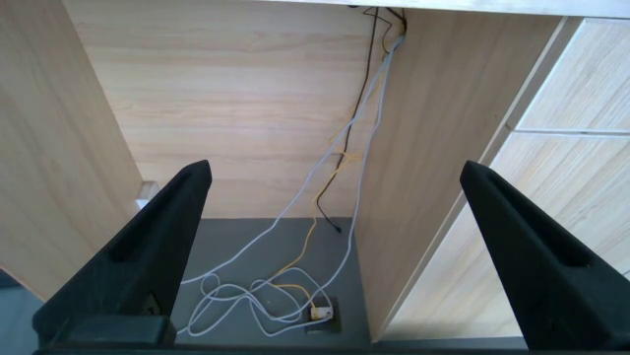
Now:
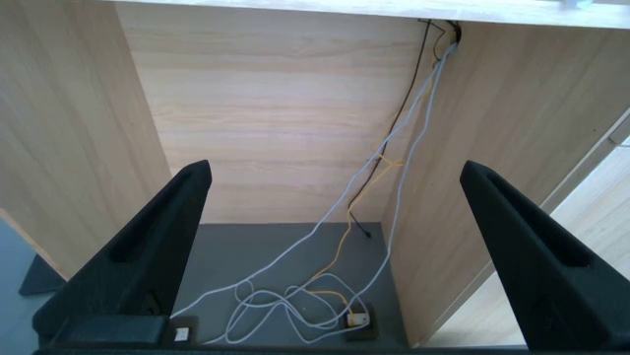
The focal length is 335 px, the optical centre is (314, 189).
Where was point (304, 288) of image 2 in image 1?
[270, 282]
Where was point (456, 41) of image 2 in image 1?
[403, 34]
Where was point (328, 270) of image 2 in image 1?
[295, 264]
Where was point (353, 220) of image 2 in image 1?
[322, 215]
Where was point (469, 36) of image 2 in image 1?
[411, 28]
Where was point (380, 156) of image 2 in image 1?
[343, 150]
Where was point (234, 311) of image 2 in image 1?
[198, 304]
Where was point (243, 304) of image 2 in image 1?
[208, 297]
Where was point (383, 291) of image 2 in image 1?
[348, 285]
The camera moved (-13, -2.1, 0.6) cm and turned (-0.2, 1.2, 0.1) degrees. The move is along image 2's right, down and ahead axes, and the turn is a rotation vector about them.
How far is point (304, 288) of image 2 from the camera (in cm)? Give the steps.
In image 1: (270, 282)
Lens distortion: small
Corrected for the turn = (270, 282) rotated by (0.2, -1.2, -0.1) degrees = (263, 281)
Disparity in x = 263 − 304 = -41 px
Pixels from centre = 263 − 314 = -51 px
Depth = (focal length × move right − pixels from centre × move ahead) / disparity = (335 × (-13) − (-51) × 0.6) / (-41) = (-4355 − (-30.6)) / (-41) = -4324.4 / (-41) = 105.5 cm
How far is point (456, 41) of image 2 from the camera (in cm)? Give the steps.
In image 1: (403, 34)
Lens distortion: small
Corrected for the turn = (403, 34) rotated by (0.2, -1.2, -0.1) degrees = (395, 33)
Disparity in x = 395 − 456 = -61 px
Pixels from centre = 395 − 314 = 81 px
Depth = (focal length × move right − pixels from centre × move ahead) / disparity = (335 × (-13) − 81 × 0.6) / (-61) = (-4355 − 48.6) / (-61) = -4403.6 / (-61) = 72.2 cm
